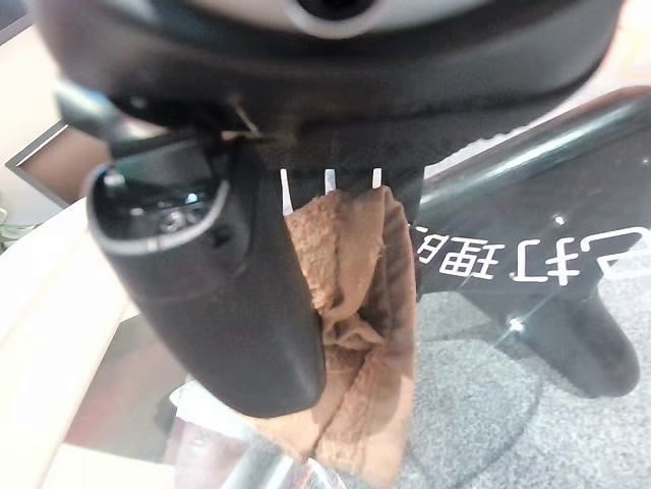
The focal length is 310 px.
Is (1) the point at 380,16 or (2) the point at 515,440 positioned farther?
(2) the point at 515,440

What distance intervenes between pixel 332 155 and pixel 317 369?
5.4 centimetres

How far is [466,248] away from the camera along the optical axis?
0.172 m

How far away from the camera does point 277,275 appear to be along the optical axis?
0.061m

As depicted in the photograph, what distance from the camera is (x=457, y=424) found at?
39.3 centimetres

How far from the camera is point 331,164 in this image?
0.065 meters

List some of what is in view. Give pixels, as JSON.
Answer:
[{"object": "cloth", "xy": [360, 306]}]

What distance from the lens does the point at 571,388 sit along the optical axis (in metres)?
0.363

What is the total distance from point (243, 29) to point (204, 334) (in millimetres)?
51

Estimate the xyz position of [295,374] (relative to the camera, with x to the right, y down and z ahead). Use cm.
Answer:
(-0.7, 3.0, 7.6)

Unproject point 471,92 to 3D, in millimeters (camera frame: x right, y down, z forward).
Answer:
(23, -25, 48)

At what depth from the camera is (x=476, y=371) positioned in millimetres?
423

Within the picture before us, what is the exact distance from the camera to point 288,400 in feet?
0.261

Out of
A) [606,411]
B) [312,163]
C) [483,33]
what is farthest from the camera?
[606,411]

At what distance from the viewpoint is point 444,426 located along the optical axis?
1.303 feet

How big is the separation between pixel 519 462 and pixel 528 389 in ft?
0.276

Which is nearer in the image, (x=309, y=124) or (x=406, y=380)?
(x=309, y=124)
